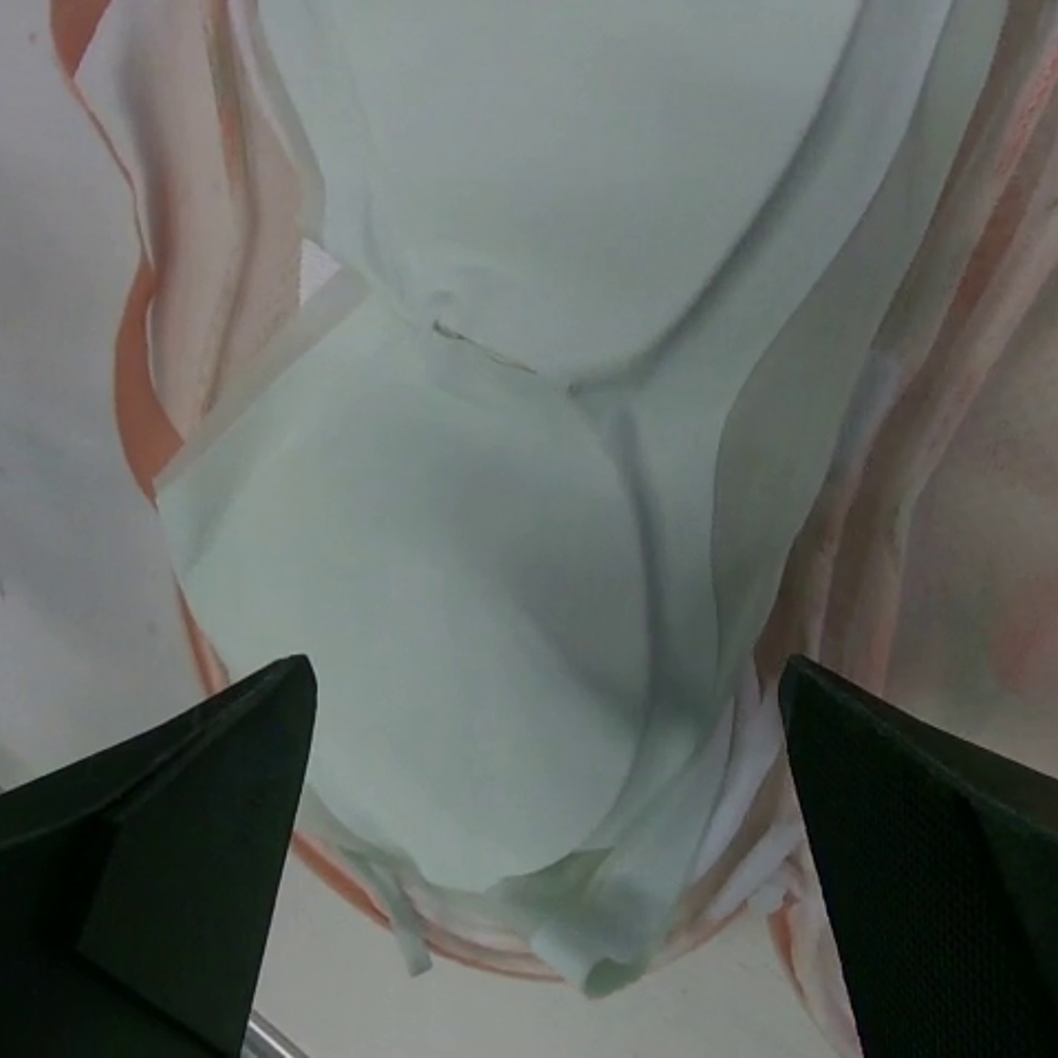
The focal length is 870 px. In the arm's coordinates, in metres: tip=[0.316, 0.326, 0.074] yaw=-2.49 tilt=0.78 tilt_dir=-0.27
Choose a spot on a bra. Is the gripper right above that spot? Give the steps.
Bra: pixel (488, 508)
Where the gripper would land: (591, 613)
Offset right in the image ≈ -0.024 m
Offset up in the image ≈ 0.017 m
Image right, in the arm's axes = (cos(yaw), sin(yaw)) = (cos(-2.49), sin(-2.49)) = (-0.795, -0.606)
Image up, in the arm's axes = (-sin(yaw), cos(yaw)) = (0.606, -0.795)
Move = offset right × image right + offset up × image up = -0.024 × (-0.795, -0.606) + 0.017 × (0.606, -0.795) = (0.029, 0.001) m
New position = tip + move = (0.316, 0.326) + (0.029, 0.001) = (0.345, 0.327) m
Distance to move = √(0.029² + 0.001²) = 0.029 m
Lined up (within 0.02 m)? 0.029 ≥ 0.02, so no
